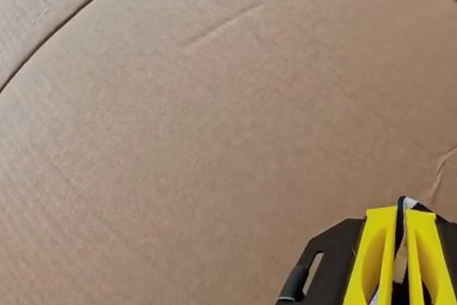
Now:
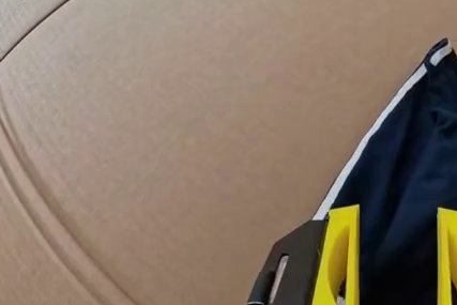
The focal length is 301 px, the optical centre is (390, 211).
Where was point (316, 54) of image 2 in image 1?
[228, 259]
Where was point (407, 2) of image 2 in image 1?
[380, 89]
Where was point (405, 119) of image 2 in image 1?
out of view
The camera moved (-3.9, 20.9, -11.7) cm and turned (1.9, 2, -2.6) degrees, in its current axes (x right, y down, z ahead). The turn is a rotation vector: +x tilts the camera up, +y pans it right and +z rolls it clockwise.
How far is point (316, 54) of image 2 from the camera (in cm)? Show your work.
Same point in image 1: (228, 259)
Lens distortion: too large to triangulate
Estimated depth: about 30.3 cm
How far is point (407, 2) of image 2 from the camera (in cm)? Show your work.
Same point in image 1: (380, 89)
Lens distortion: too large to triangulate
Estimated depth: about 39.6 cm
